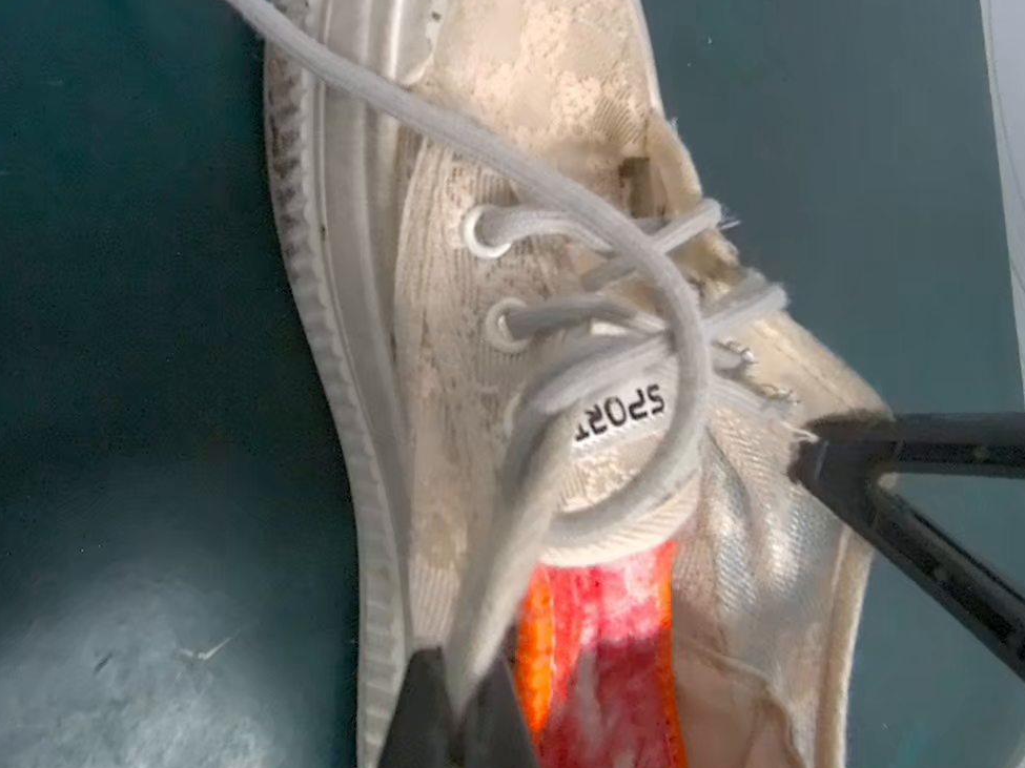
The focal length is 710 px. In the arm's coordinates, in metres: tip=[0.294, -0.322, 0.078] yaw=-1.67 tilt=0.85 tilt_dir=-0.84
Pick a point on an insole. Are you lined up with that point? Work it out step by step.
Insole: pixel (619, 738)
Spot straight below the gripper: (264, 597)
Error right in the picture: about 0.064 m
Error up in the picture: about -0.030 m
Picture right, in the arm's axes = (cos(yaw), sin(yaw)) = (cos(-1.67), sin(-1.67)) = (-0.099, -0.995)
Picture up, in the arm's axes = (-sin(yaw), cos(yaw)) = (0.995, -0.099)
Move = error right * picture right + error up * picture up = 0.064 * (-0.099, -0.995) + (-0.030) * (0.995, -0.099) = (-0.036, -0.061) m
New position = tip + move = (0.294, -0.322) + (-0.036, -0.061) = (0.258, -0.383) m
Length of the move = sqrt((-0.036)^2 + (-0.061)^2) = 0.071 m
Lined up (within 0.02 m)? 0.071 >= 0.02, so no
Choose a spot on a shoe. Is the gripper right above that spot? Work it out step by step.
Shoe: pixel (532, 16)
Spot straight below the gripper: (264, 597)
Error right in the picture: about 0.046 m
Error up in the picture: about 0.120 m
Picture right, in the arm's axes = (cos(yaw), sin(yaw)) = (cos(-1.67), sin(-1.67)) = (-0.099, -0.995)
Picture up, in the arm's axes = (-sin(yaw), cos(yaw)) = (0.995, -0.099)
Move = error right * picture right + error up * picture up = 0.046 * (-0.099, -0.995) + 0.120 * (0.995, -0.099) = (0.115, -0.058) m
New position = tip + move = (0.294, -0.322) + (0.115, -0.058) = (0.409, -0.380) m
Length of the move = sqrt(0.115^2 + (-0.058)^2) = 0.129 m
Lined up (within 0.02 m)? 0.129 >= 0.02, so no
